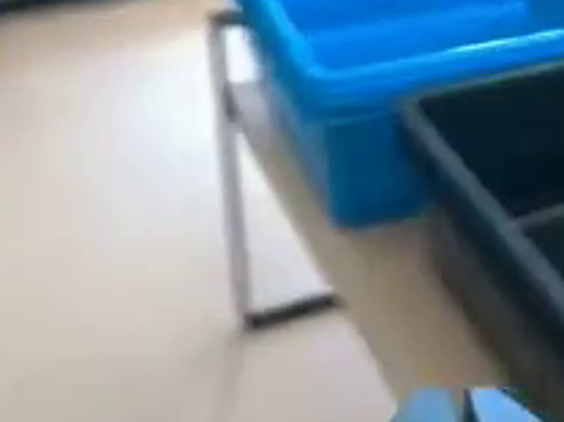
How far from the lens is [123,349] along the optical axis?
0.516 metres

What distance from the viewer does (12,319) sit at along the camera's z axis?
0.541 meters

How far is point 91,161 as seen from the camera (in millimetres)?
672

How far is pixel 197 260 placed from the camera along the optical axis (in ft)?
1.902

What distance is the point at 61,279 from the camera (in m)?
0.569

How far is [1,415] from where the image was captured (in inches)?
18.94

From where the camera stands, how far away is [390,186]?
394mm

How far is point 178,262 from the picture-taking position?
0.578m

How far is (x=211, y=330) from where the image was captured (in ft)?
1.723
